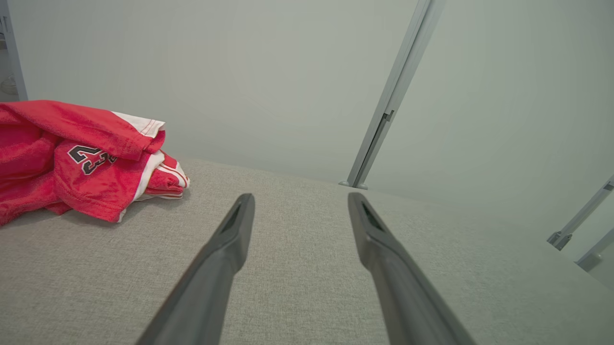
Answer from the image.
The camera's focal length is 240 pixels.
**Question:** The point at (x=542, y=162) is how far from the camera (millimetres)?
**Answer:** 798 mm

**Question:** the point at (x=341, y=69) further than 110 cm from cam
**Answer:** No

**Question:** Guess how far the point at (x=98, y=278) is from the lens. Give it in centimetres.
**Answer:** 19.8 cm

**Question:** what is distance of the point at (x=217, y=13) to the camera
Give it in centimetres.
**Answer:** 55.4 cm

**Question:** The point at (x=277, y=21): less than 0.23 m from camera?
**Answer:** No

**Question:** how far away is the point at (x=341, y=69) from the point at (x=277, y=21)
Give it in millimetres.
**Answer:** 198 mm

